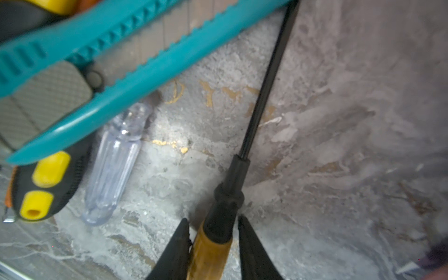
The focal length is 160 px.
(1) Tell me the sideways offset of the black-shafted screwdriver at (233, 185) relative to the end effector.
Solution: right by 12 mm
